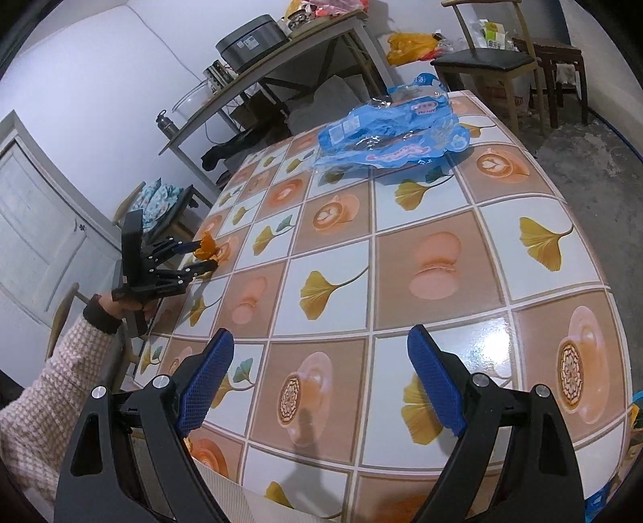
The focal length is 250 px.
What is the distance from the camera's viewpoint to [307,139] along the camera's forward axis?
1.633 ft

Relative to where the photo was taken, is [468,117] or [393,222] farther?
[468,117]

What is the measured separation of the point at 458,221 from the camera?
7.20 inches

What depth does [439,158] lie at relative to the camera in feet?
0.79

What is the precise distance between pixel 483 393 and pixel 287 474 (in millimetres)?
152

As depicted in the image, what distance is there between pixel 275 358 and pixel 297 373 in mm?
31

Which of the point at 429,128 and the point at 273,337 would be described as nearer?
the point at 273,337

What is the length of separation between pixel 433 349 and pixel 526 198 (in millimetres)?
171

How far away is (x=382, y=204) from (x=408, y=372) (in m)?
0.17

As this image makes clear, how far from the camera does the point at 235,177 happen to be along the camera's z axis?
0.62 metres

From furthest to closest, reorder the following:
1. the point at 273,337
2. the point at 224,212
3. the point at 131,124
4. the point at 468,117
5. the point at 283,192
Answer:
1. the point at 131,124
2. the point at 224,212
3. the point at 283,192
4. the point at 468,117
5. the point at 273,337

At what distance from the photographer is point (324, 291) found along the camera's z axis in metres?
0.22

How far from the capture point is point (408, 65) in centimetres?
115.1

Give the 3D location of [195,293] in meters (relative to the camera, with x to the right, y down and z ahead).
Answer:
(-0.192, 0.045, 0.346)

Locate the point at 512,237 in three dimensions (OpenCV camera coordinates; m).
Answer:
(0.145, -0.020, 0.146)

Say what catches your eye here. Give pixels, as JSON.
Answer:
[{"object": "pink checked sleeve", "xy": [52, 382]}]

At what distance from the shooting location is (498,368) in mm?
107

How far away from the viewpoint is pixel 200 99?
977 millimetres
